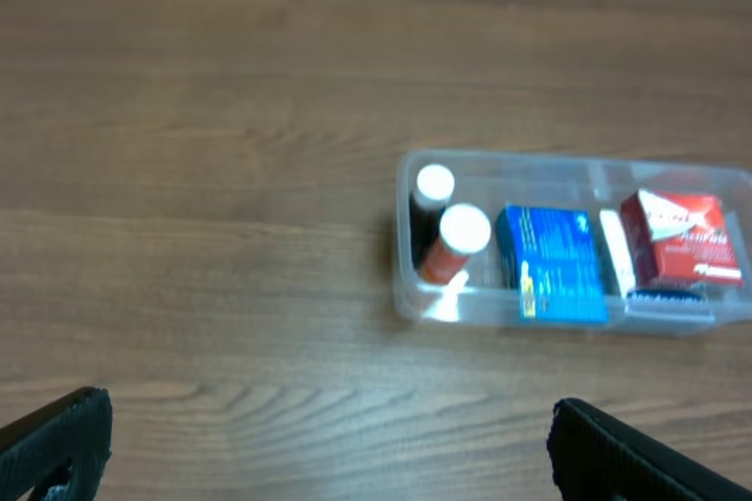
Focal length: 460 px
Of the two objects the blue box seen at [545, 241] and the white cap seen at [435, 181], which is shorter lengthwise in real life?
The white cap.
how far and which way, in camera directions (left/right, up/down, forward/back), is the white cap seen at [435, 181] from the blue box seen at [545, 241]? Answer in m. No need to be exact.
Left by 0.12 metres, up by 0.04 metres and back by 0.07 metres.
